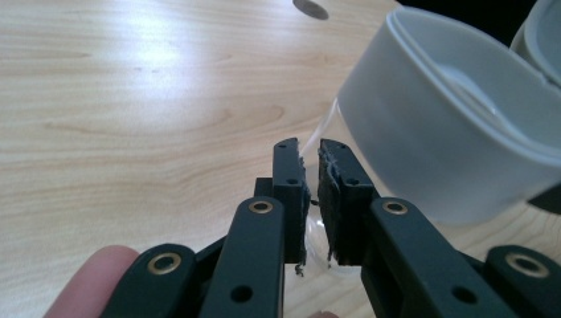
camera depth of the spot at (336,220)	81 millimeters
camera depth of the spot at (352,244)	81 millimeters
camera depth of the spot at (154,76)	186 millimeters
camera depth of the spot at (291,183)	81 millimeters
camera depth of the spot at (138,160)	145 millimeters
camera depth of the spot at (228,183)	156 millimeters
